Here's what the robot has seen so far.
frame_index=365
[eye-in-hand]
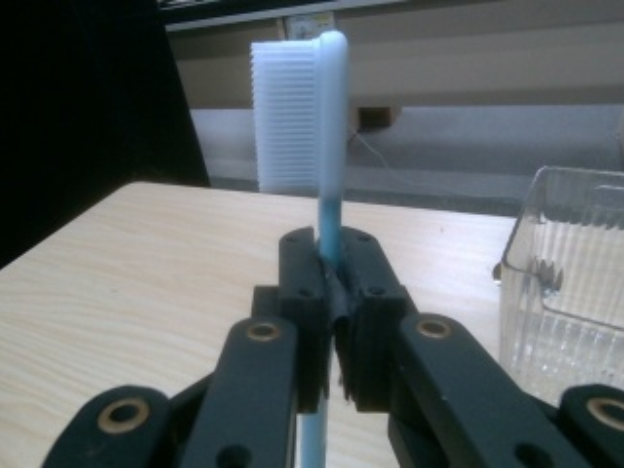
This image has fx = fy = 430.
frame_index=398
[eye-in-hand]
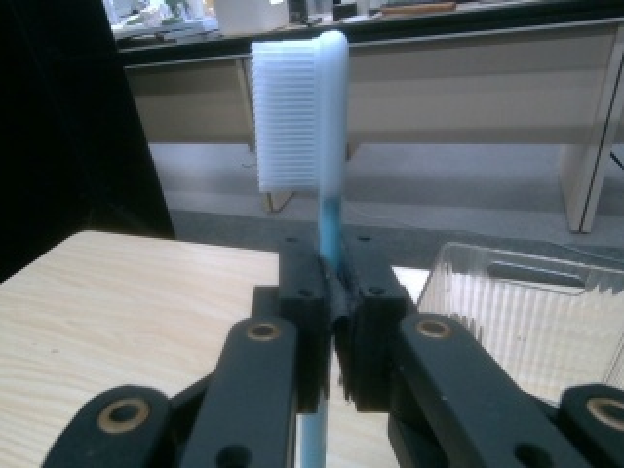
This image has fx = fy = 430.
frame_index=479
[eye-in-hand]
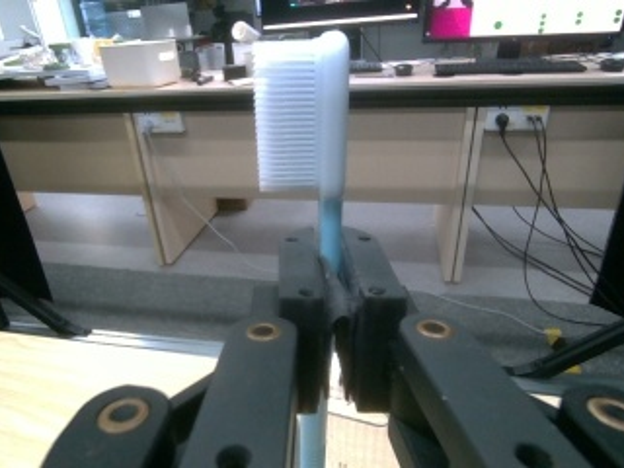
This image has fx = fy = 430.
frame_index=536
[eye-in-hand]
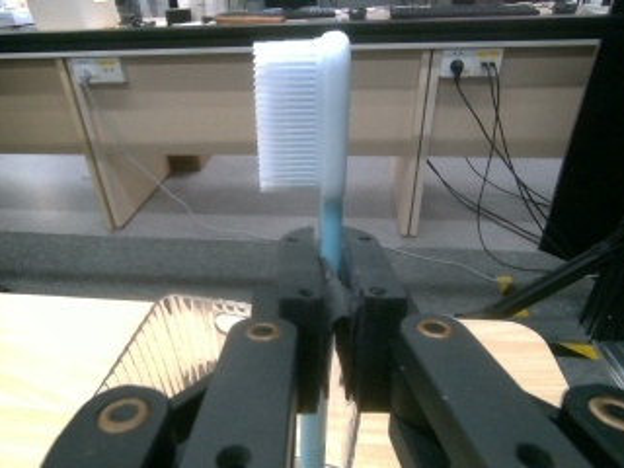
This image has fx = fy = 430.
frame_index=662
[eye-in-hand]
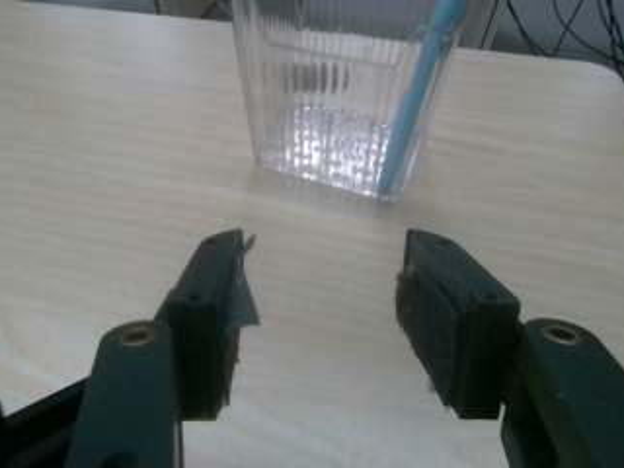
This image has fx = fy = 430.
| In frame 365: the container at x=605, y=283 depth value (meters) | 0.3 |
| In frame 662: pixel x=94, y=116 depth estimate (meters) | 0.3 |
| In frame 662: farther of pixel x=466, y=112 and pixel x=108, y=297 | pixel x=466, y=112 |
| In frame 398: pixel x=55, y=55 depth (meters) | 1.3 |
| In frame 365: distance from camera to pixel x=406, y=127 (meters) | 2.3 |
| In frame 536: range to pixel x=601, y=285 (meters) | 1.2 |
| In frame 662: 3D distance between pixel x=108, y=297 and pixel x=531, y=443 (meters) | 0.2 |
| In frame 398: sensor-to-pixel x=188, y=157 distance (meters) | 2.8 |
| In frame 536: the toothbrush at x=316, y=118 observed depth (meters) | 0.1 |
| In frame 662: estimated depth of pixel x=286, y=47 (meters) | 0.2 |
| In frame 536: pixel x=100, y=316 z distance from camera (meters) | 0.4 |
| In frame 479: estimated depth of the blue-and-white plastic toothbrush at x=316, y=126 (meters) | 0.1 |
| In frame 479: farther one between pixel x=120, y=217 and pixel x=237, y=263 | pixel x=120, y=217 |
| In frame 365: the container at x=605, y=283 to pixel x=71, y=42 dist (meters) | 1.5 |
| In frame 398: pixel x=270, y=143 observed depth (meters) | 0.1 |
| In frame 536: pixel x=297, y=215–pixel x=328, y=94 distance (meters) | 1.8 |
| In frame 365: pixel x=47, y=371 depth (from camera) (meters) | 0.3 |
